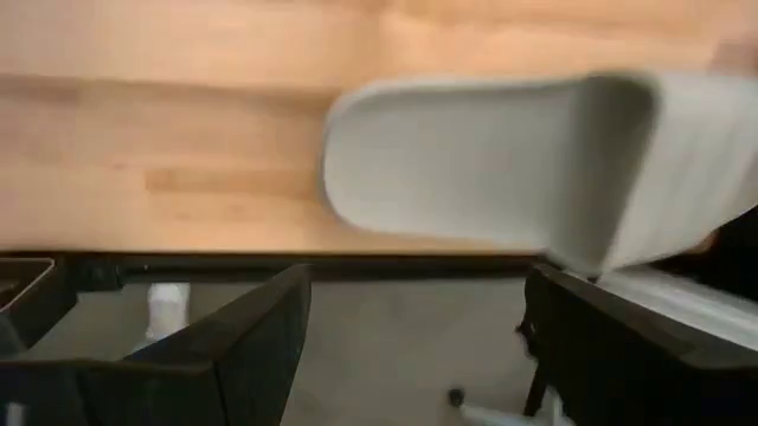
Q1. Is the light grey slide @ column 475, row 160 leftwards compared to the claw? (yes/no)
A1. No

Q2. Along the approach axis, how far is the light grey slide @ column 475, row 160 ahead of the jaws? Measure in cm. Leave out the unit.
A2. 12.4

